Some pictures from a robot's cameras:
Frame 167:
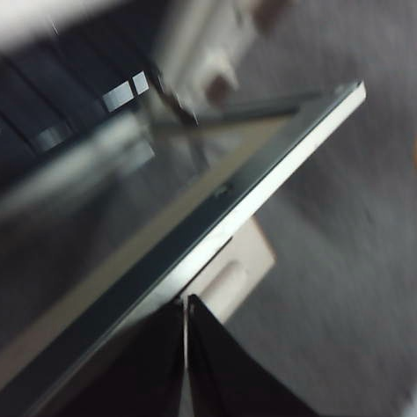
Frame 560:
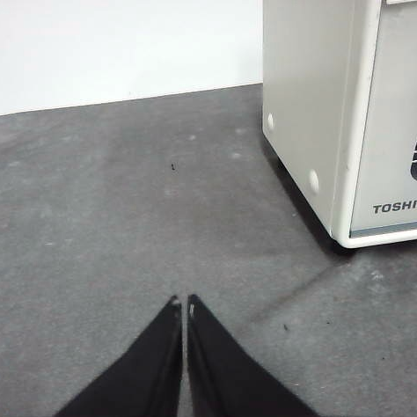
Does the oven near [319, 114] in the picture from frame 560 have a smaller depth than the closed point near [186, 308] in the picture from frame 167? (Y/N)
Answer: N
